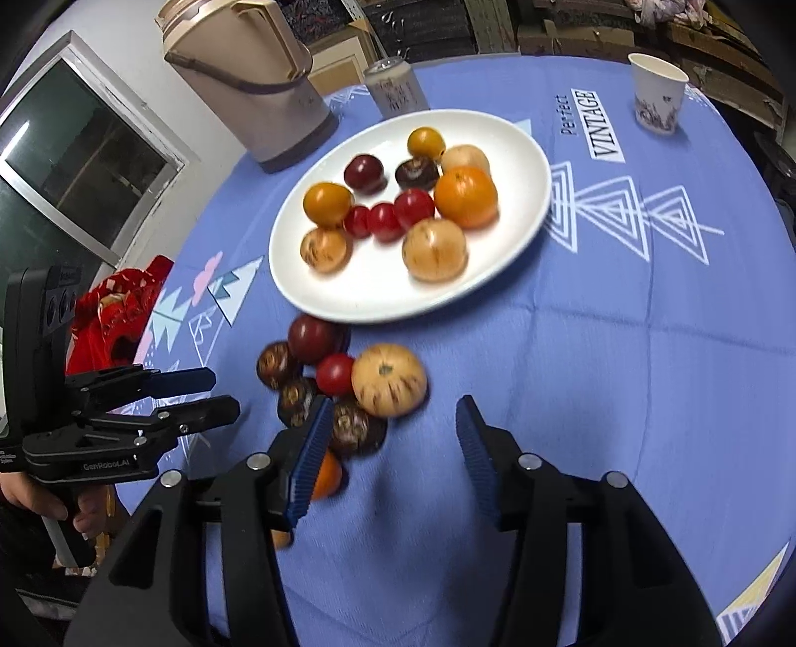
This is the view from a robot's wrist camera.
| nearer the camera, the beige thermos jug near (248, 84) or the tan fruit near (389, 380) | the tan fruit |
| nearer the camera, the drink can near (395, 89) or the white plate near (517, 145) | the white plate |
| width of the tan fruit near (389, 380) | 43 mm |
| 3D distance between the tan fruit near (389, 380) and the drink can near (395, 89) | 341 mm |
